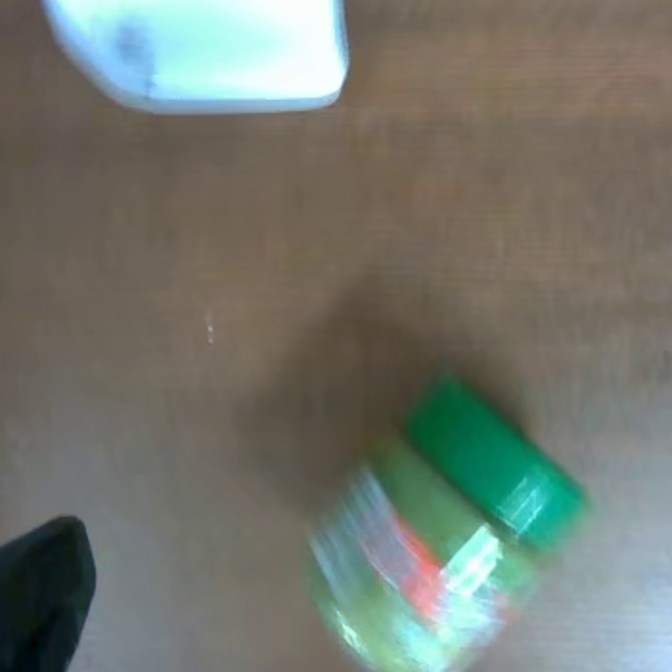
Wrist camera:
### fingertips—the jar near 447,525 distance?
0.111 metres

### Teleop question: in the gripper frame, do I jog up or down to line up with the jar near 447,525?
down

